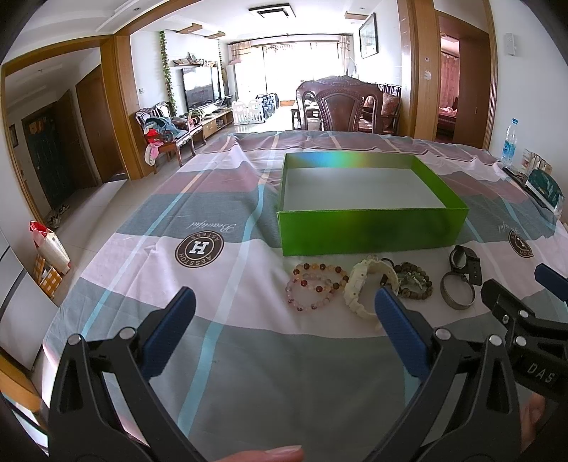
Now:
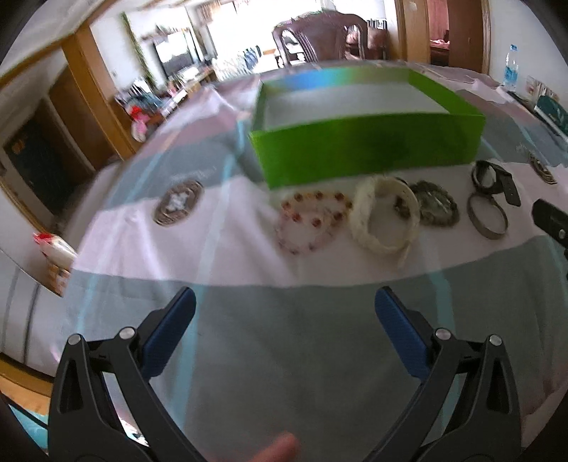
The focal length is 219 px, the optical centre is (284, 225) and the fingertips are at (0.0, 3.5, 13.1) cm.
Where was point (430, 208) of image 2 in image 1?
[408, 285]
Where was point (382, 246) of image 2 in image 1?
[367, 312]
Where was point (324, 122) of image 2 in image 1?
[335, 210]
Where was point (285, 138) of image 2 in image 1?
[303, 219]
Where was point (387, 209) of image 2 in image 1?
[375, 284]
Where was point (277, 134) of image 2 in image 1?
[297, 214]
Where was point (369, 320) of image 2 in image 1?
[353, 364]
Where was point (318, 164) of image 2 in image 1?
[325, 242]
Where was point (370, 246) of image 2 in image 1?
[357, 311]
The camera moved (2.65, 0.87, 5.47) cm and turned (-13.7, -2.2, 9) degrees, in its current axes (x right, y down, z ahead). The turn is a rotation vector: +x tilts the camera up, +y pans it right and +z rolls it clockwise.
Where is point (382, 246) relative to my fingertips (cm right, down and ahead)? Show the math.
Match in image 1: (367, 312)
Lens distortion: too large to triangulate
Depth ≈ 16.5 cm
Right of the camera ≈ 8.0 cm
Down from the camera ≈ 1.7 cm
Offset = (right, down, depth) − fingertips = (8.0, 1.7, 16.5) − (0.0, 3.5, 13.1) = (8.0, -1.8, 3.4) cm
Between the fingers? no
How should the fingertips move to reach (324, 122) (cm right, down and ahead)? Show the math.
Match in image 1: (335, 210)
Lens distortion: too large to triangulate
Depth ≈ 17.4 cm
Right of the camera ≈ 3.5 cm
Down from the camera ≈ -9.0 cm
Offset = (right, down, depth) − fingertips = (3.5, -9.0, 17.4) − (0.0, 3.5, 13.1) = (3.5, -12.5, 4.3) cm
Between the fingers? no
